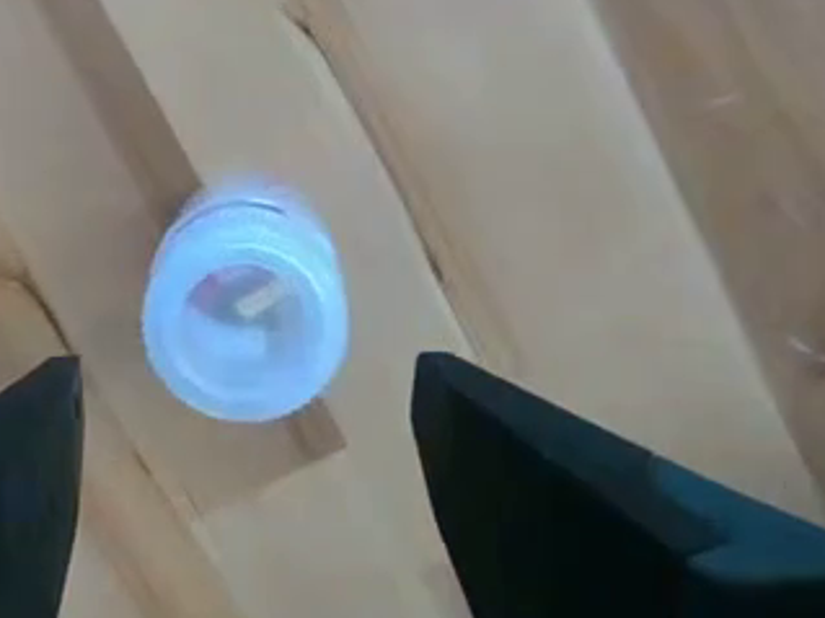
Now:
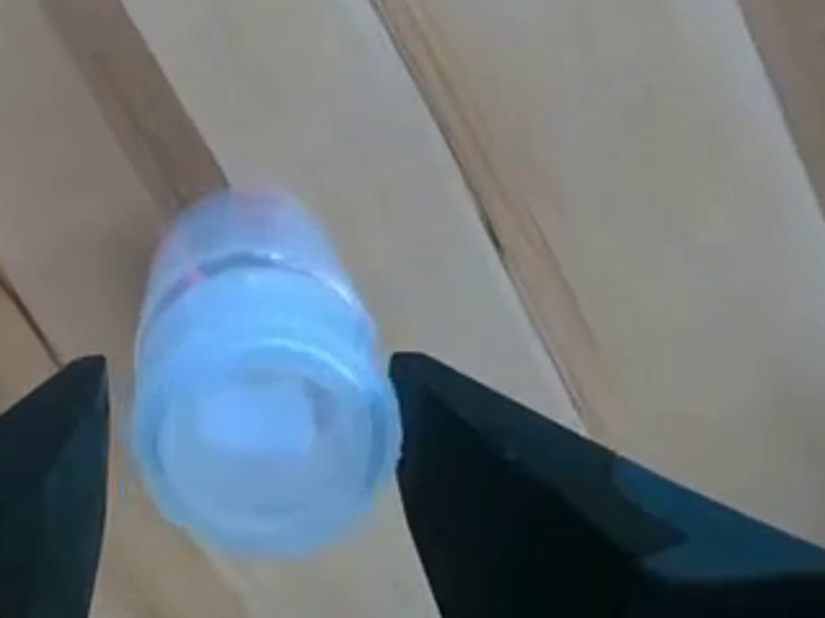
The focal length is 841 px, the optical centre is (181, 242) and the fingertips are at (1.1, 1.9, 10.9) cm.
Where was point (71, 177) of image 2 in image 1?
[87, 199]
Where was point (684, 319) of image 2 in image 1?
[596, 344]
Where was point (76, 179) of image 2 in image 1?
[91, 201]
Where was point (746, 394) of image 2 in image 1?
[653, 409]
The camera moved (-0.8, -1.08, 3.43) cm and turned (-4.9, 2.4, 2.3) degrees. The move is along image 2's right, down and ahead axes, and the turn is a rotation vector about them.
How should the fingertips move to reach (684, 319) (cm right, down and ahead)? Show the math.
Same point in image 1: (596, 344)
Lens distortion: small
Corrected for the turn = (596, 344) rotated by (4.9, -2.4, -2.3) degrees = (553, 255)
Parallax in x = 553 - 684 = -131 px
Pixels from centre = 553 - 181 = 372 px
Depth = (focal length · move right - pixels from centre · move ahead) / parallax = (841 · (-0.8) - 372 · 3.43) / (-131) = (-672.8 - 1275.96) / (-131) = -1948.76 / (-131) = 14.9 cm
Right of the camera = (x - centre x) · depth / focal length = (684 - 181) · 14.9 / 841 = 8.9 cm
Down from the camera = (y - centre y) · depth / focal length = (319 - 242) · 14.9 / 841 = 1.4 cm
From the fingertips = (right, down, depth) - fingertips = (8.9, 1.4, 14.9) - (1.1, 1.9, 10.9) = (7.8, -0.5, 4.0) cm
Between the fingers? no
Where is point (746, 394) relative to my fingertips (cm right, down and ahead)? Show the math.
Same point in image 1: (653, 409)
Lens distortion: small
Corrected for the turn = (653, 409) rotated by (4.9, -2.4, -2.3) degrees = (607, 315)
Parallax in x = 607 - 746 = -139 px
Pixels from centre = 607 - 181 = 426 px
Depth = (focal length · move right - pixels from centre · move ahead) / parallax = (841 · (-0.8) - 426 · 3.43) / (-139) = (-672.8 - 1461.18) / (-139) = -2133.98 / (-139) = 15.4 cm
Right of the camera = (x - centre x) · depth / focal length = (746 - 181) · 15.4 / 841 = 10.3 cm
Down from the camera = (y - centre y) · depth / focal length = (394 - 242) · 15.4 / 841 = 2.8 cm
From the fingertips = (right, down, depth) - fingertips = (10.3, 2.8, 15.4) - (1.1, 1.9, 10.9) = (9.2, 0.9, 4.5) cm
Between the fingers? no
